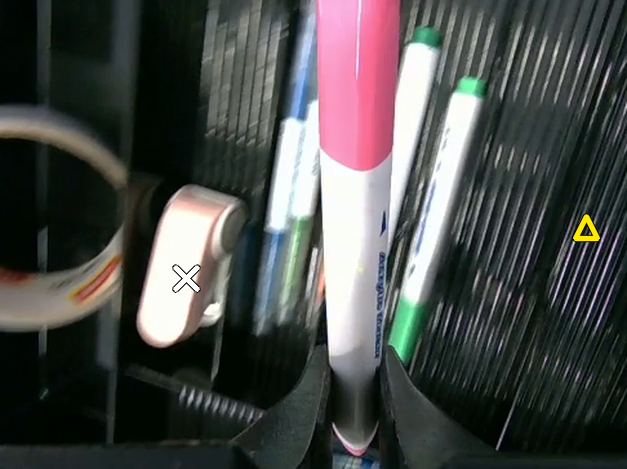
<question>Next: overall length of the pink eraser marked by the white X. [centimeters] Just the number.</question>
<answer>7.0</answer>
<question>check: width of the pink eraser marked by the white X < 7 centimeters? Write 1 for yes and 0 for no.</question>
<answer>1</answer>
